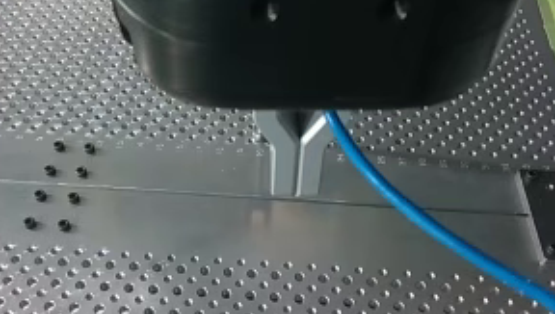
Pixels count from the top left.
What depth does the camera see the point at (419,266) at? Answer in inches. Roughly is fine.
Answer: Estimated at 20 inches.
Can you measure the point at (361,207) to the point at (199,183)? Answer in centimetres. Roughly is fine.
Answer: 15 centimetres
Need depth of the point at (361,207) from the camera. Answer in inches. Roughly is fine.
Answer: Roughly 21 inches from the viewpoint.
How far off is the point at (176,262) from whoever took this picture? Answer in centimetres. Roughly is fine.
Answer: The depth is 49 centimetres.
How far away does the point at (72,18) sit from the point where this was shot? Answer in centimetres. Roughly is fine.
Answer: Somewhere near 70 centimetres.
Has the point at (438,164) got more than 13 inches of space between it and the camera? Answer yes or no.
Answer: yes
